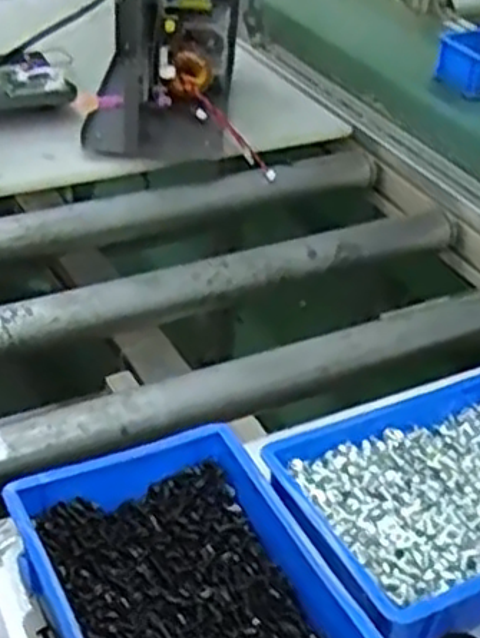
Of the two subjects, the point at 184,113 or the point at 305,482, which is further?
the point at 184,113

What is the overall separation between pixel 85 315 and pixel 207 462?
307 mm

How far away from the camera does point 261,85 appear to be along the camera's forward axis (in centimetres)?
120.6

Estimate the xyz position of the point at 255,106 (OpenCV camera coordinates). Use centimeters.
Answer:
(2.0, -27.7, 119.3)

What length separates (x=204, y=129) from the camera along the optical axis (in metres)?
1.038

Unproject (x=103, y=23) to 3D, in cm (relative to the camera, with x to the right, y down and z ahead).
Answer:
(-18.7, -39.9, 123.9)

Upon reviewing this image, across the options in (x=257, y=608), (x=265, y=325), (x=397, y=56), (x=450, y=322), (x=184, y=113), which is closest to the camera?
(x=257, y=608)

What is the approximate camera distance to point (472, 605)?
52.0 centimetres

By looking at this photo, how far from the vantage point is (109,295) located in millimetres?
822

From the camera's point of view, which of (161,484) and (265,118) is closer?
(161,484)

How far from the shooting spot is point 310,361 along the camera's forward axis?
2.469ft

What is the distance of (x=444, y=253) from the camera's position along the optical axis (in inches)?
38.81

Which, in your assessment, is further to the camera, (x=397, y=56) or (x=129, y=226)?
(x=397, y=56)

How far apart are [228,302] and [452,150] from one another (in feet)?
1.538

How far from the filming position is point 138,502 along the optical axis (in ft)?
1.767

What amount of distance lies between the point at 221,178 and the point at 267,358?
358 mm

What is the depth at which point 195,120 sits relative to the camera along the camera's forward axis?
3.435 feet

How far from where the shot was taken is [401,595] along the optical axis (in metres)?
0.472

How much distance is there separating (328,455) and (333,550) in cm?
8.0

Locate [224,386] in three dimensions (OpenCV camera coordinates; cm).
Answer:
(-1.3, 5.7, 72.0)

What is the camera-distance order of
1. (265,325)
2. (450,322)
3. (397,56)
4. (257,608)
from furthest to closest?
(397,56) → (265,325) → (450,322) → (257,608)

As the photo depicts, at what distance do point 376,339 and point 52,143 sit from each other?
0.468 metres

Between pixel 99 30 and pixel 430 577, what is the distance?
3.176 feet
